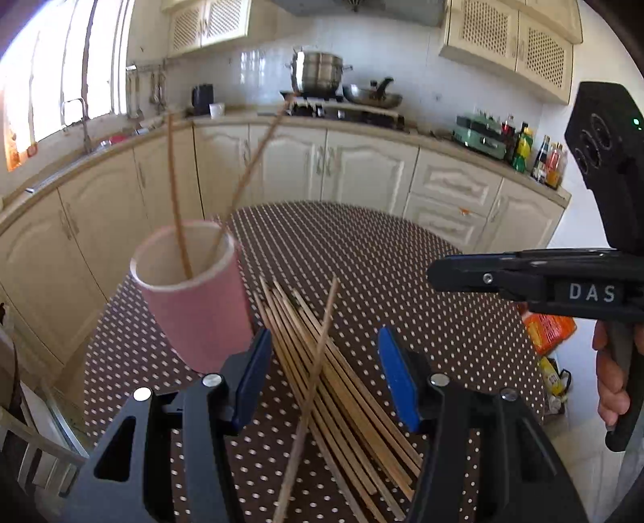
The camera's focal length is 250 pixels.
> Taking depth into account, what's the distance between pixel (414, 230) and pixel (151, 125)? Measure in cm.
Roughly 168.3 cm.
> Guess how far pixel (495, 188) is from the lens. Measure in cm.
Roughly 97.3 cm.
> Estimate the distance between the camera and pixel (494, 330). Measure in cm.
Roughly 26.4 cm.
> whether pixel (151, 125) is farther from the viewer than pixel (414, 230)
(yes/no)
Yes.
> For this image, determine the depth of pixel (402, 84). Measure in cm.
Roughly 128.3 cm.
> Distance, pixel (495, 188) to pixel (402, 84)? Measure in cm.
Roughly 92.4 cm.
> From the camera, how far is pixel (400, 98)? Measure in cm.
Roughly 111.8 cm.
